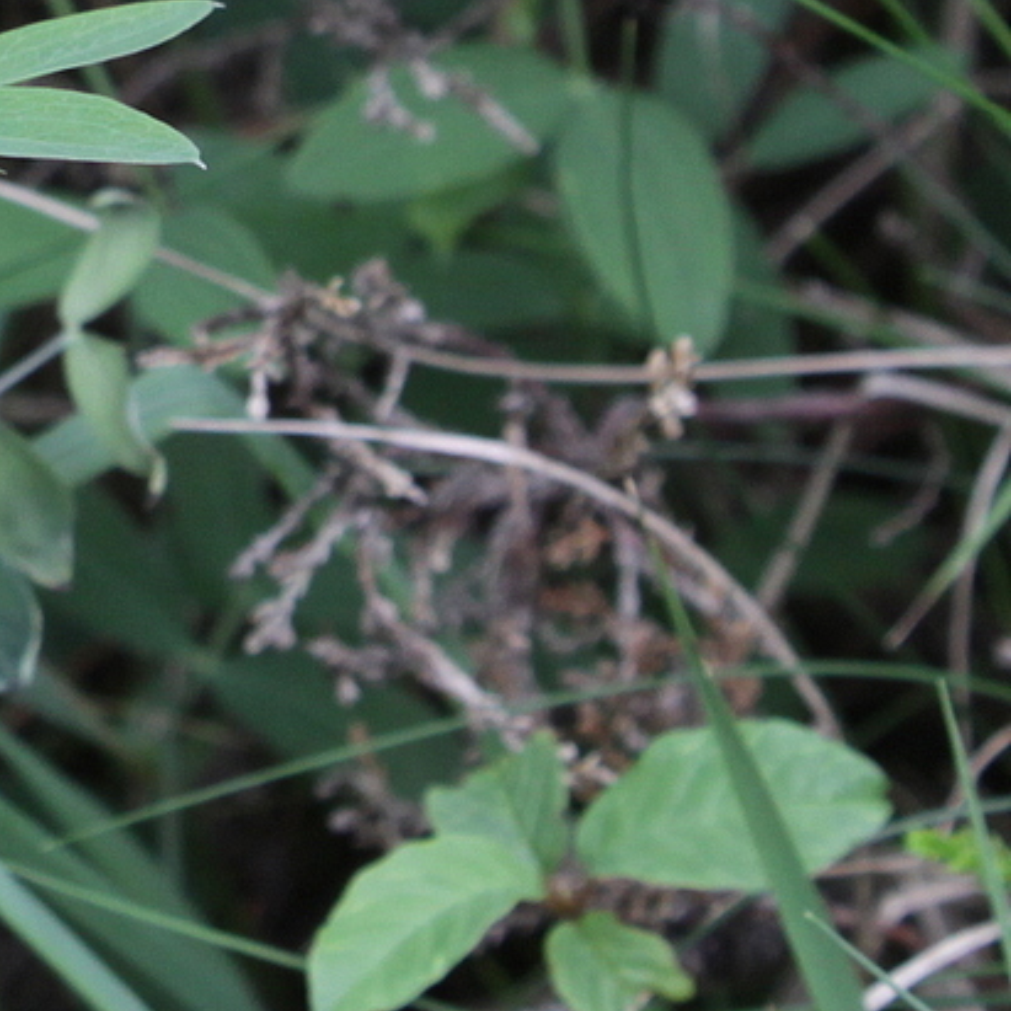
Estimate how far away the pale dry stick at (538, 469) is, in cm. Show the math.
Edge pixels: (185, 417), (841, 728)
True size ≈ 5.2 cm
Size in pixels = √((841 - 185)² + (728 - 417)²) = 726 px
Focal length ≈ 8250 px
Depth = focal length × true size / size in pixels = 8250 × 5.2 / 726 = 59.1 cm
